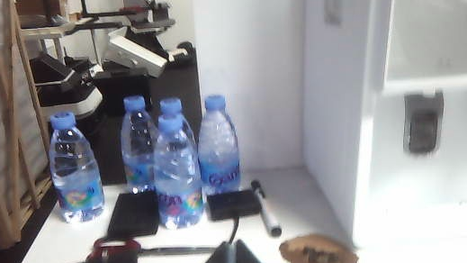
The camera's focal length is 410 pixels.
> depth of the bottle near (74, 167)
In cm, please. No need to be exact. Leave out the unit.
62
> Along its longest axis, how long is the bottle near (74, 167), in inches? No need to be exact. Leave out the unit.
7
